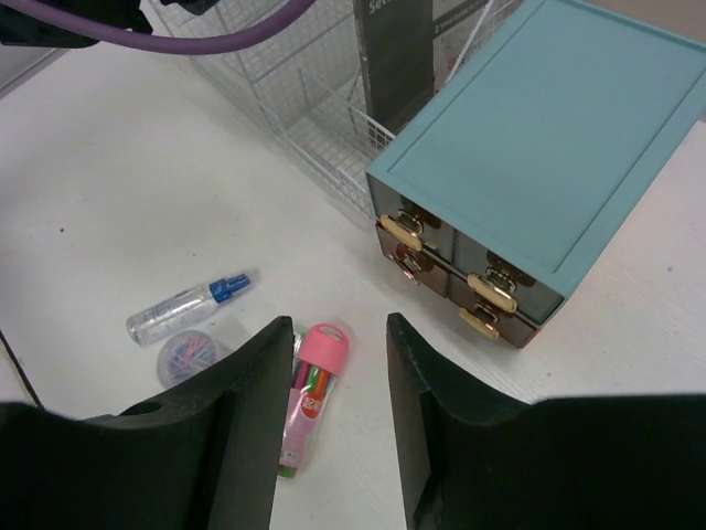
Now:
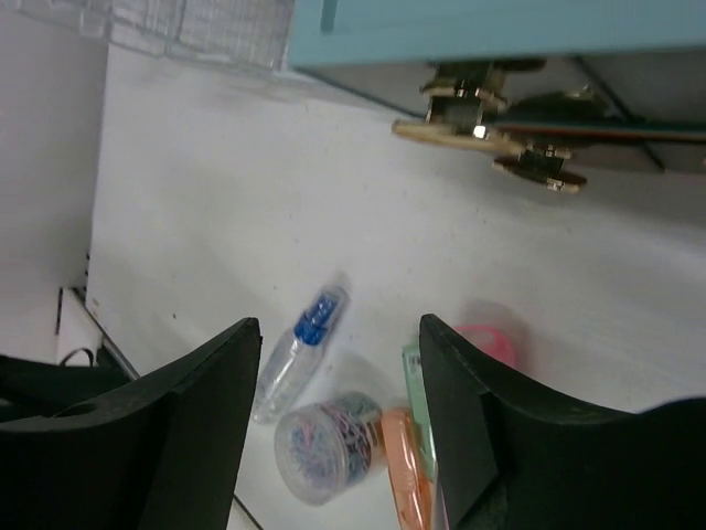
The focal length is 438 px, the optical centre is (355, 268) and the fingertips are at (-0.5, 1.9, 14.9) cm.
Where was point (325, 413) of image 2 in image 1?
[215, 342]
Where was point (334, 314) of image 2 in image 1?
[242, 290]
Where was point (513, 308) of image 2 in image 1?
[354, 330]
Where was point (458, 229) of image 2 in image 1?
[345, 279]
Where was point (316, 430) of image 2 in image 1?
[201, 349]
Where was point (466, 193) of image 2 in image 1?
[358, 264]
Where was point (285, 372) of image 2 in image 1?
[184, 308]
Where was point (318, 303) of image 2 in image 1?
[238, 277]
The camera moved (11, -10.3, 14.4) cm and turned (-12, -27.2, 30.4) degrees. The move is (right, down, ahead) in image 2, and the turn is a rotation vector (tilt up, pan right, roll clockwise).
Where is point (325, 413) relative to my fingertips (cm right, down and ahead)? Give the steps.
Match in image 1: (215, 342)
Lens distortion: small
Without the rotation = (215, 342) rotated by (12, 27.2, -30.4) degrees = (451, 256)
Disparity in y = 256 − 413 = -157 px
Pixels from centre = 256 − 268 = -12 px
Depth = (focal length × move down − pixels from centre × move ahead) ÷ disparity = (438 × (-10.3) − (-12) × 14.4) ÷ (-157) = (-4511.4 − (-172.8)) ÷ (-157) = -4338.6 ÷ (-157) = 27.6 cm
Right of the camera = (x − centre x) × depth ÷ focal length = (325 − 355) × 27.6 ÷ 438 = -1.9 cm
Down from the camera = (y − centre y) × depth ÷ focal length = (413 − 268) × 27.6 ÷ 438 = 9.1 cm
Offset = (right, down, depth) − fingertips = (-1.9, 9.1, 27.6) − (-0.5, 1.9, 14.9) = (-1.4, 7.2, 12.7) cm
Between the fingers? no
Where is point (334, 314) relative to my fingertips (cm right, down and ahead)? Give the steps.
Match in image 1: (242, 290)
Lens distortion: small
Without the rotation = (242, 290) rotated by (12, 27.2, -30.4) degrees = (447, 200)
Disparity in y = 200 − 314 = -114 px
Pixels from centre = 200 − 268 = -68 px
Depth = (focal length × move down − pixels from centre × move ahead) ÷ disparity = (438 × (-10.3) − (-68) × 14.4) ÷ (-114) = (-4511.4 − (-979.2)) ÷ (-114) = -3532.2 ÷ (-114) = 31.0 cm
Right of the camera = (x − centre x) × depth ÷ focal length = (334 − 355) × 31.0 ÷ 438 = -1.5 cm
Down from the camera = (y − centre y) × depth ÷ focal length = (314 − 268) × 31.0 ÷ 438 = 3.3 cm
Offset = (right, down, depth) − fingertips = (-1.5, 3.3, 31.0) − (-0.5, 1.9, 14.9) = (-1.0, 1.4, 16.1) cm
Between the fingers? no
